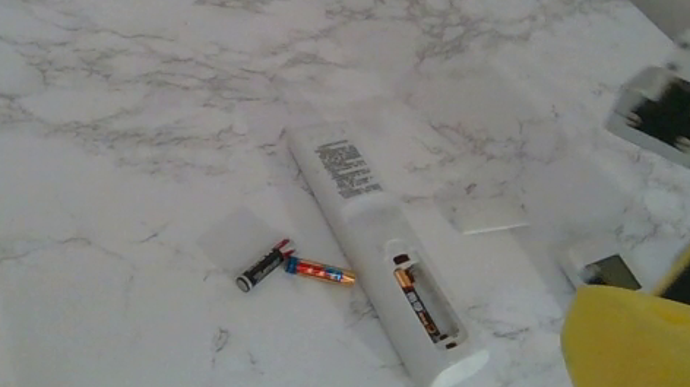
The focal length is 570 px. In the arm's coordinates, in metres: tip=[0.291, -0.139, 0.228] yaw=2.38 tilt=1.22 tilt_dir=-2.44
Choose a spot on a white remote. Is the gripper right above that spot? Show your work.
White remote: pixel (379, 246)
Spot straight below the gripper: below the image
Offset right in the image: about 0.121 m
Offset up in the image: about 0.135 m
Image right, in the arm's axes = (cos(yaw), sin(yaw)) = (cos(2.38), sin(2.38)) = (-0.724, 0.690)
Image up, in the arm's axes = (-sin(yaw), cos(yaw)) = (-0.690, -0.724)
Move = offset right * image right + offset up * image up = 0.121 * (-0.724, 0.690) + 0.135 * (-0.690, -0.724) = (-0.181, -0.014) m
Target = tip + move = (0.291, -0.139) + (-0.181, -0.014) = (0.110, -0.153) m
Length of the move = sqrt((-0.181)^2 + (-0.014)^2) = 0.182 m
Lined up (within 0.02 m)? 0.182 >= 0.02, so no
